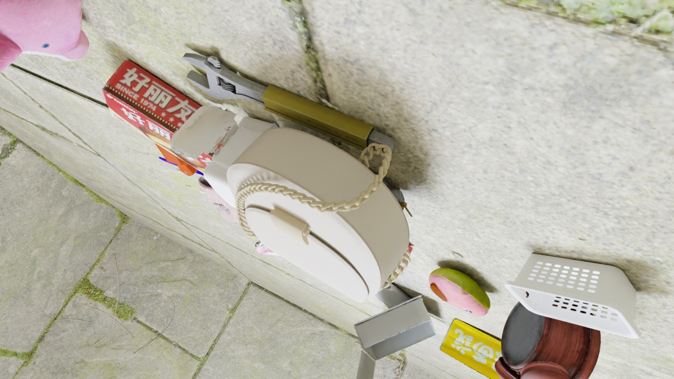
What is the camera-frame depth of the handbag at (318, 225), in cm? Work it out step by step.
Opposite edges: (234, 160), (407, 264)
Physical span across the line of sight ≈ 23.2 cm
Span in the image = √((407 − 234)² + (264 − 160)²) = 202 px
Focal length ≈ 480 px
Distance from the camera = focal length × physical span / span in the image = 480 × 23.2 / 202 = 55.1 cm
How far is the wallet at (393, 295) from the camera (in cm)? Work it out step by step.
Opposite edges: (375, 295), (410, 298)
Physical span across the line of sight ≈ 8.2 cm
Span in the image = √((410 − 375)² + (298 − 295)²) = 35 px
Distance from the camera = focal length × physical span / span in the image = 480 × 8.2 / 35 = 112.5 cm
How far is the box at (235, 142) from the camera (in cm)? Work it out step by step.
Opposite edges: (272, 123), (230, 204)
Physical span across the line of sight ≈ 12.4 cm
Span in the image = √((272 − 230)² + (204 − 123)²) = 91 px
Distance from the camera = focal length × physical span / span in the image = 480 × 12.4 / 91 = 65.4 cm
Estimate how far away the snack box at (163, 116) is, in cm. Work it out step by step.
Opposite edges: (106, 82), (212, 155)
Physical span across the line of sight ≈ 19.5 cm
Span in the image = √((212 − 106)² + (155 − 82)²) = 129 px
Distance from the camera = focal length × physical span / span in the image = 480 × 19.5 / 129 = 72.6 cm
